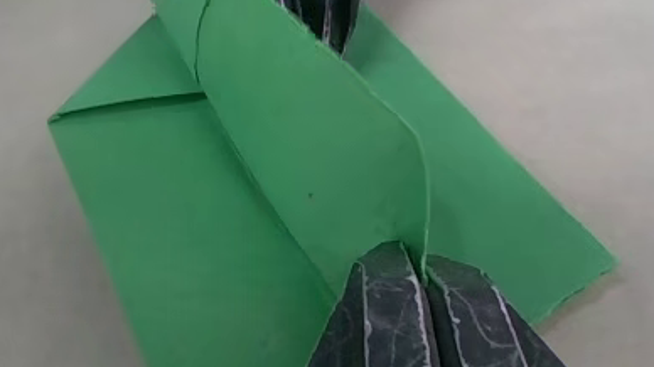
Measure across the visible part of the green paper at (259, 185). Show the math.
Real size ≈ 7.2 cm
Opposite edges: (109, 269), (441, 86)
Size in the image = √((441 - 109)² + (269 - 86)²) = 379 px
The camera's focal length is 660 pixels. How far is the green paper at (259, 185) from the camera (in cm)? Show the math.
Depth = focal length · real size / size in the image = 660 · 7.2 / 379 = 12.5 cm
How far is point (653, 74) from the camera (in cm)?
13.4
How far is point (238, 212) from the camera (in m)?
0.117
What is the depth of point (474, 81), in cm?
13.5
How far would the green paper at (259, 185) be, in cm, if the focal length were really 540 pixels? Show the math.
Depth = focal length · real size / size in the image = 540 · 7.2 / 379 = 10.3 cm
